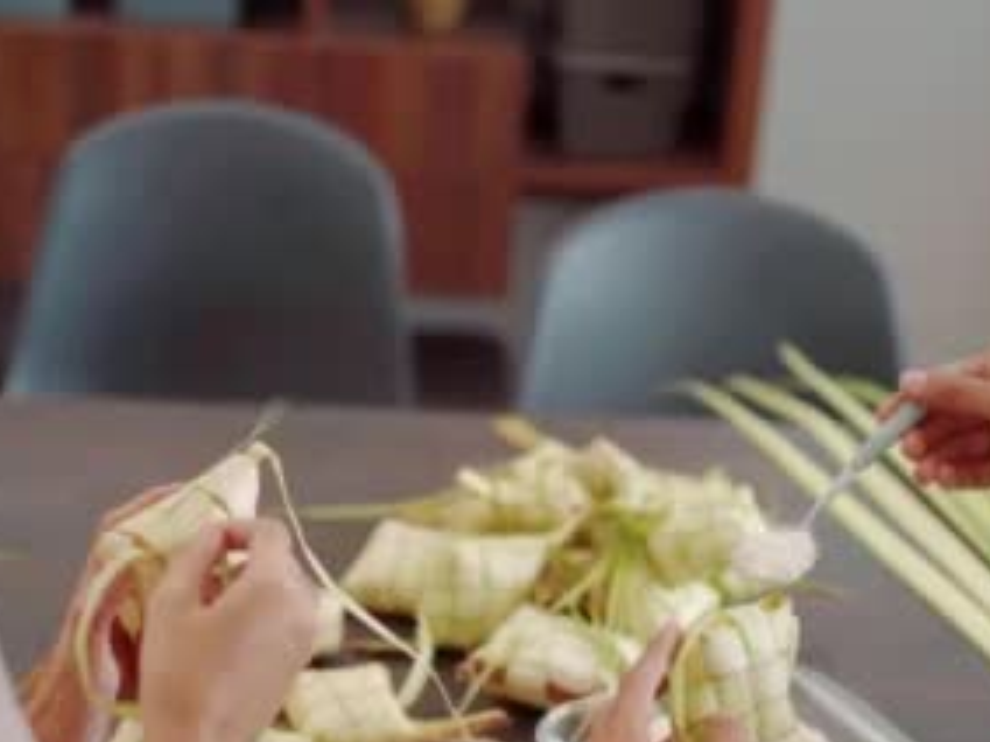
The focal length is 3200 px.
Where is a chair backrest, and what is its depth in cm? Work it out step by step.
Pixel: (218, 264)
Opposite edges: (33, 274), (400, 257)
Apparent size = √((400 - 33)² + (274 - 257)²) = 367 px
True size ≈ 43.0 cm
Depth = focal length × true size / apparent size = 3200 × 43.0 / 367 = 374.9 cm
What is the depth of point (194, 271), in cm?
373.2
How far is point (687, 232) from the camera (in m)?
3.766
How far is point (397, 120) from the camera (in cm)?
463.7
